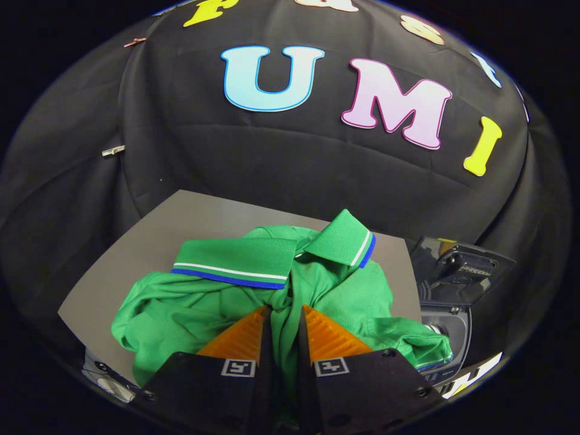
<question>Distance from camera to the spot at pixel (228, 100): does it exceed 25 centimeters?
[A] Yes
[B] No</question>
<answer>[A]</answer>
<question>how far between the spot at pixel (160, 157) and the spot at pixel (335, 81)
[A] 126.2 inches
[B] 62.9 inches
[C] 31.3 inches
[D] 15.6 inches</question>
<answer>[C]</answer>
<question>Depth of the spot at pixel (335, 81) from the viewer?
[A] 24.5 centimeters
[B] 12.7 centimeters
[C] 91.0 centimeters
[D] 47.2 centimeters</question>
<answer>[D]</answer>
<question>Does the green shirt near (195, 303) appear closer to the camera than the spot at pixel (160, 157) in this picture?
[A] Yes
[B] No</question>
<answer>[A]</answer>
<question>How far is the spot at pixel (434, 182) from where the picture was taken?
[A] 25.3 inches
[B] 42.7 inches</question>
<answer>[A]</answer>
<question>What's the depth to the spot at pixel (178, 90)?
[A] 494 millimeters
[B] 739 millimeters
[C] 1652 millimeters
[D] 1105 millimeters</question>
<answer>[A]</answer>
